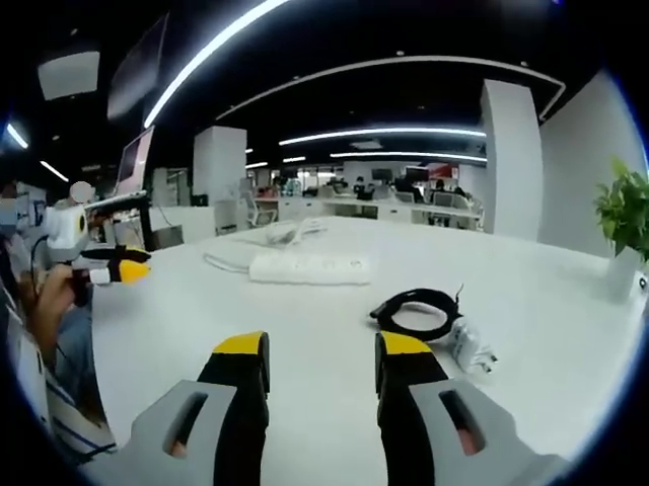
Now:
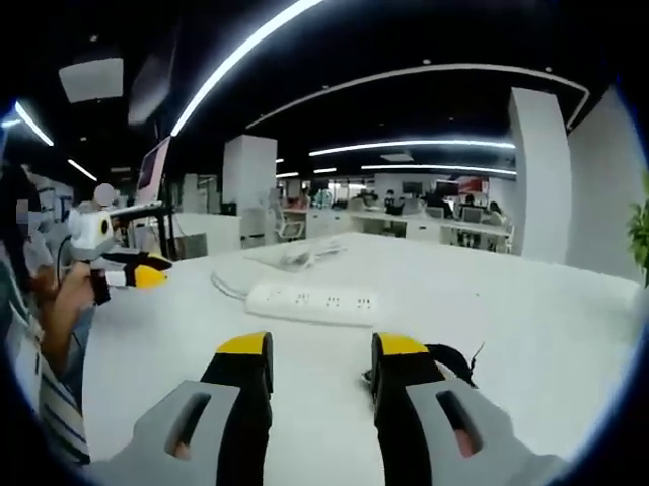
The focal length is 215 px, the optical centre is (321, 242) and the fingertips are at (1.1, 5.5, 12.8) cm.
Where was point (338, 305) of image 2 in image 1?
[333, 267]
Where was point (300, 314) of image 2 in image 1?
[299, 278]
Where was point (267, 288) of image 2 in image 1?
[266, 258]
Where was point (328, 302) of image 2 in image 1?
[324, 265]
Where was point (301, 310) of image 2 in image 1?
[300, 274]
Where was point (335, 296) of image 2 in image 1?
[330, 260]
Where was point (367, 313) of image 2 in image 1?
[360, 272]
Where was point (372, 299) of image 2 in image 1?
[363, 261]
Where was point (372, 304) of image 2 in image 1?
[363, 265]
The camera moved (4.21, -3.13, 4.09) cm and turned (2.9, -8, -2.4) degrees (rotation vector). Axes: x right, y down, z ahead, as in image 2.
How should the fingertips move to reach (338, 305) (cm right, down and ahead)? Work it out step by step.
In image 1: (333, 267)
Lens distortion: too large to triangulate
Depth by eye ≈ 30.4 cm
Right of the camera ≈ 2.4 cm
Down from the camera ≈ 9.2 cm
Offset = (right, down, depth) − fingertips = (2.4, 9.2, 30.4) − (1.1, 5.5, 12.8) = (1.3, 3.7, 17.6) cm
Between the fingers? no
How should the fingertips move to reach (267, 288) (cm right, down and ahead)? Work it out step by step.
In image 1: (266, 258)
Lens distortion: small
Without the rotation = (266, 258) rotated by (-2.9, 8, 2.4) degrees = (296, 267)
Parallax in x = 296 − 267 = 29 px
Pixels from centre = 296 − 321 = -25 px
Depth = (focal length × move right − pixels from centre × move ahead) ÷ parallax = (215 × 4.21 − (-25) × 4.09) ÷ 29 = (905.15 − (-102.25)) ÷ 29 = 1007.4 ÷ 29 = 34.7 cm
Right of the camera ≈ -9.2 cm
Down from the camera ≈ 7.7 cm
Offset = (right, down, depth) − fingertips = (-9.2, 7.7, 34.7) − (1.1, 5.5, 12.8) = (-10.3, 2.2, 21.9) cm
Between the fingers? no
